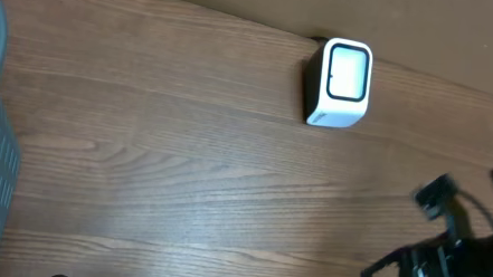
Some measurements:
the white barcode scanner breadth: 4 in
